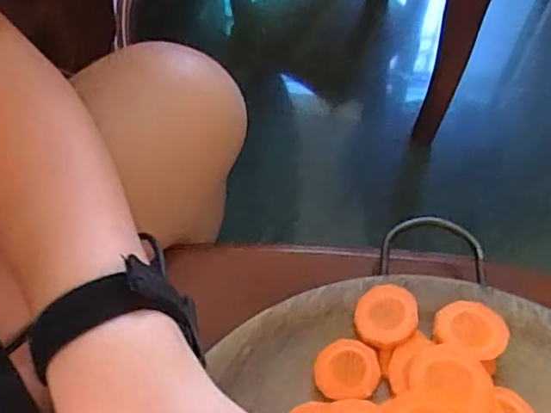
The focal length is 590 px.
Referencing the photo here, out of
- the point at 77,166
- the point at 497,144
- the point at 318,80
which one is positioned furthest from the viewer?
the point at 318,80

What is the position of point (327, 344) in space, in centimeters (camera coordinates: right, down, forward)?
(3.1, 8.2, 35.5)

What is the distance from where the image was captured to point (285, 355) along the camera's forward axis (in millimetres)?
353

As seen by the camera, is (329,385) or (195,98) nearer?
(329,385)

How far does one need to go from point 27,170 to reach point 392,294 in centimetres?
22.1

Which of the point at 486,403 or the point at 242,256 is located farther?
the point at 242,256

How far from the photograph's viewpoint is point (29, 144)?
29.5cm

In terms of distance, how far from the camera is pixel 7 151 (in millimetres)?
294

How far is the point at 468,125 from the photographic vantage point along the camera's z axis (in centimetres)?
111.0

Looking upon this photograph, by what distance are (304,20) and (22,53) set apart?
3.478 ft

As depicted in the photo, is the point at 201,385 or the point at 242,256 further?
the point at 242,256

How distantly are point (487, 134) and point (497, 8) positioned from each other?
1.165ft

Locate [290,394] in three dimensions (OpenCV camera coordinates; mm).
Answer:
(9, 109, 345)

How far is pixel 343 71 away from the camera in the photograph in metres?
1.230

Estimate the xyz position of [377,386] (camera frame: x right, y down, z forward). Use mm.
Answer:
(59, 104, 342)

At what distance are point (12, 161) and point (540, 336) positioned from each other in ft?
1.040

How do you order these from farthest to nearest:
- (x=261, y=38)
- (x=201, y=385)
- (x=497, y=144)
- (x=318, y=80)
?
(x=261, y=38) > (x=318, y=80) > (x=497, y=144) > (x=201, y=385)

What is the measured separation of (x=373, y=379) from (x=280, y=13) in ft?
3.683

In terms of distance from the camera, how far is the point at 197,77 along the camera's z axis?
1.399 ft

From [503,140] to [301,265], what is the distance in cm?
78.9

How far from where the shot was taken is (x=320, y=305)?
0.372 m

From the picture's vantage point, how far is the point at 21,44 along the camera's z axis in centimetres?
33.1

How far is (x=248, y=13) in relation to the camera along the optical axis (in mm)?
1380
